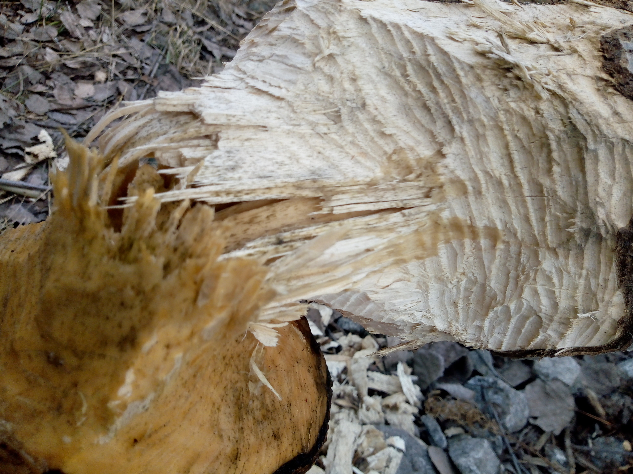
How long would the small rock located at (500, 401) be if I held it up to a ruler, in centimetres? Maybe 6.0 cm.
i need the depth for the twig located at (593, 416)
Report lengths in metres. It's roughly 0.480 m from the lens.
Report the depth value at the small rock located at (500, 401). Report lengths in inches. I'd say 18.1 in.
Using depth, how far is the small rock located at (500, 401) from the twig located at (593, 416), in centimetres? Close to 9.3 cm.
